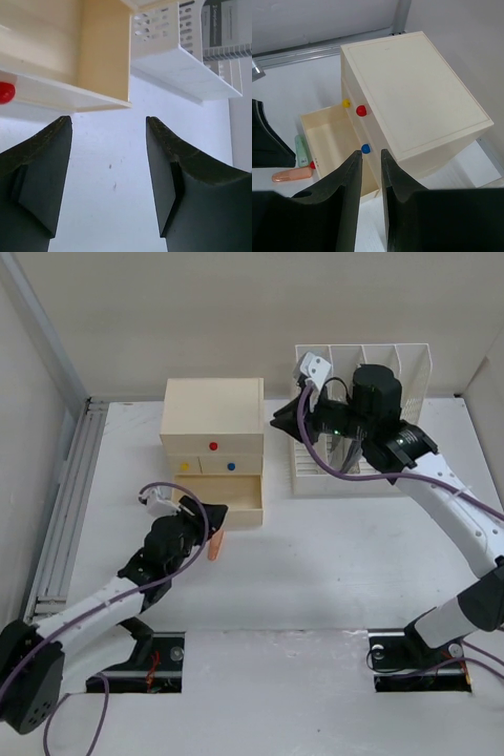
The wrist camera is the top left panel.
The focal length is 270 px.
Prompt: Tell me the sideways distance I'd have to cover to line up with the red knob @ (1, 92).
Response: Left: 7.6 cm.

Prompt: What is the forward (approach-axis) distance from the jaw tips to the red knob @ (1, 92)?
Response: Approx. 3.9 cm.

